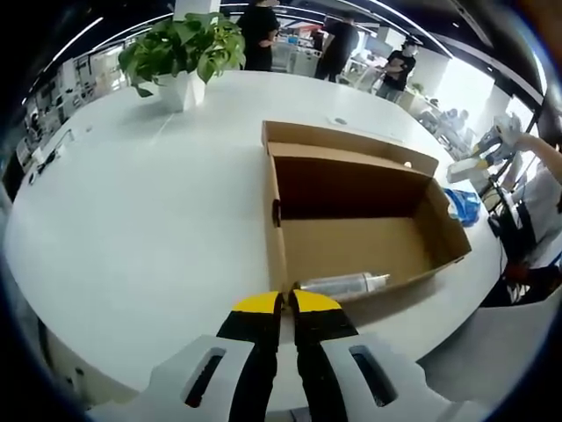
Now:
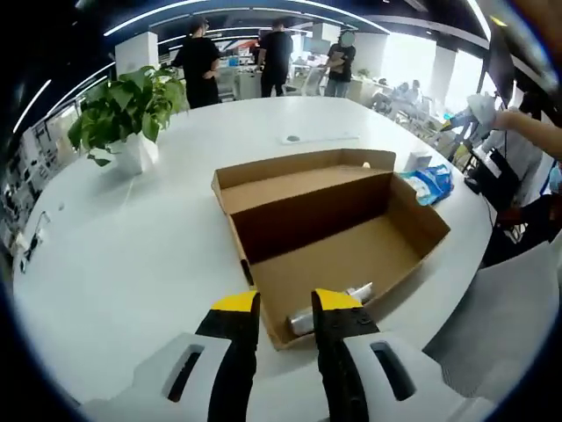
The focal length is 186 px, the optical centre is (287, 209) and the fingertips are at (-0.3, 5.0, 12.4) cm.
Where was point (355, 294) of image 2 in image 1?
[370, 280]
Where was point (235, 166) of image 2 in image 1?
[284, 123]
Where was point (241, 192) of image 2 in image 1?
[285, 148]
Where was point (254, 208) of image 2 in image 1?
[298, 158]
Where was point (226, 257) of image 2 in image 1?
[253, 207]
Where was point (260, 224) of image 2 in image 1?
[299, 179]
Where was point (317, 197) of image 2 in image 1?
[360, 172]
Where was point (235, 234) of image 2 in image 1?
[274, 175]
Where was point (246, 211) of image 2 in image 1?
[290, 158]
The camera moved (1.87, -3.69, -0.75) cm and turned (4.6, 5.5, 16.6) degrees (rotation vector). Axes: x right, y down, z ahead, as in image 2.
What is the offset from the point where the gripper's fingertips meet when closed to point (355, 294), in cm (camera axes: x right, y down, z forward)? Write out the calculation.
Match in image 1: (370, 280)
Lens distortion: too large to triangulate
Estimated depth: about 20.7 cm
Right of the camera: about 8.6 cm
Down from the camera: about 10.7 cm
From the fingertips = (right, down, depth) - fingertips = (8.6, 10.7, 20.7) - (-0.3, 5.0, 12.4) = (8.9, 5.7, 8.3) cm
Is that point where the fingertips would close? no
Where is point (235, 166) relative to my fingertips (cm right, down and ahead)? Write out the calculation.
Match in image 1: (284, 123)
Lens distortion: too large to triangulate
Estimated depth: about 33.6 cm
Right of the camera: about -9.8 cm
Down from the camera: about -8.1 cm
From the fingertips = (right, down, depth) - fingertips = (-9.8, -8.1, 33.6) - (-0.3, 5.0, 12.4) = (-9.5, -13.1, 21.2) cm
Is that point where the fingertips would close? no
